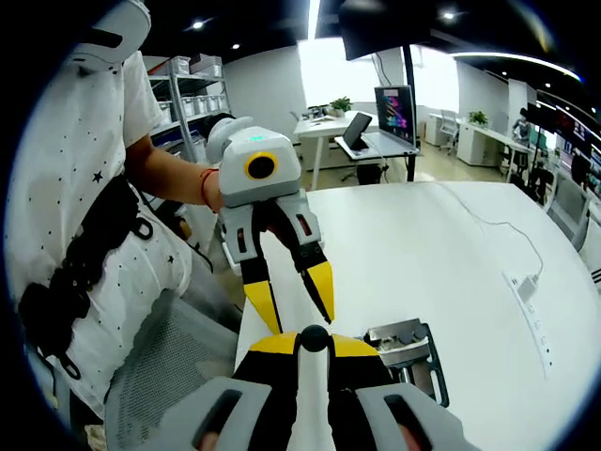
Relative to the camera, the spot at [463, 213] sits at a depth of 46.5 cm.
The spot at [431, 144] appears at a camera distance of 328.9 cm.
The spot at [340, 120] appears at a camera distance of 211.4 cm.
Looking through the camera, the rubber stopper seen at [312, 339] is about 11.1 cm away.
The camera is separated from the spot at [243, 317] by 33.2 cm.
Of the spot at [261, 85] and the spot at [381, 295], the one with the larger depth is the spot at [261, 85].
